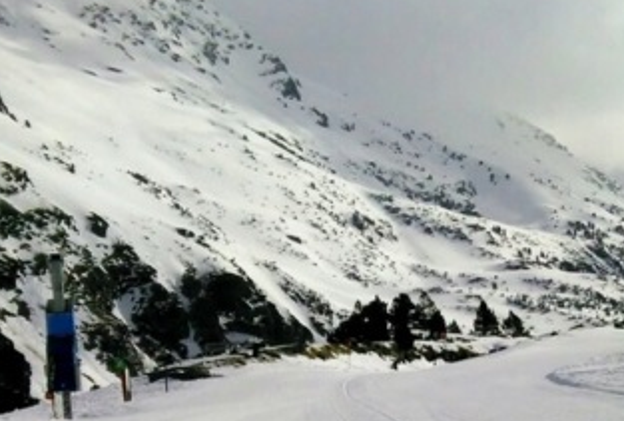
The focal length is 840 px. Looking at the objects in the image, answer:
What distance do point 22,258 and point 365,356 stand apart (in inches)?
1341

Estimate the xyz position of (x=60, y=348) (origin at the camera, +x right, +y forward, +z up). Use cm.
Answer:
(-754, 2736, -418)

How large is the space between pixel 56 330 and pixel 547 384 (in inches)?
595

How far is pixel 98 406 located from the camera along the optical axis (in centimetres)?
3302

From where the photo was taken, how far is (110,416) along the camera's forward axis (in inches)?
1065

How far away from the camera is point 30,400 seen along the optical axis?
59557 mm

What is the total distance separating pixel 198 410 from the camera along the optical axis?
25.8m

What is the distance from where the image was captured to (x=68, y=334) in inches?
1088

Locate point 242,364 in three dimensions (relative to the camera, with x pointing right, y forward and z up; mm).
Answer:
(-4175, 54319, -9588)

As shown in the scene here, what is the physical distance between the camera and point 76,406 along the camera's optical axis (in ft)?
113

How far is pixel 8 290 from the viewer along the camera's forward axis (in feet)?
256

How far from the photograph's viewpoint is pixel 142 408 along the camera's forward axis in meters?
30.2

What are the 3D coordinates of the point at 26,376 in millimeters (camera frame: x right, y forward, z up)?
(-19178, 61714, -11280)

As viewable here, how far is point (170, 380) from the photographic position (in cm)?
4837

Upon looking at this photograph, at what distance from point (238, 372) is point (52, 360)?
80.2 ft

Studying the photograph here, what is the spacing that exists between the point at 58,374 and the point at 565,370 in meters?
16.0
